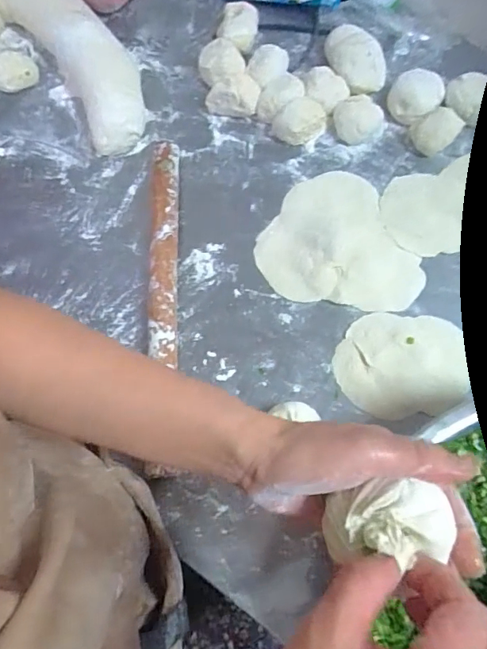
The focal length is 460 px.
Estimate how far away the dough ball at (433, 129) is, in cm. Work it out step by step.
Edge pixels: (414, 148), (456, 114)
Physical span ≈ 7.0 cm
Span in pixels = sqrt((456 - 414)^2 + (148 - 114)^2) = 54 px
Distance from the camera = focal length * physical span / span in pixels = 460 * 7.0 / 54 = 59.6 cm
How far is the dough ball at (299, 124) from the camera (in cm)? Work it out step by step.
Edge pixels: (271, 122), (326, 122)
Physical span ≈ 7.3 cm
Span in pixels = 326 - 271 = 55 px
Distance from the camera = focal length * physical span / span in pixels = 460 * 7.3 / 55 = 61.1 cm
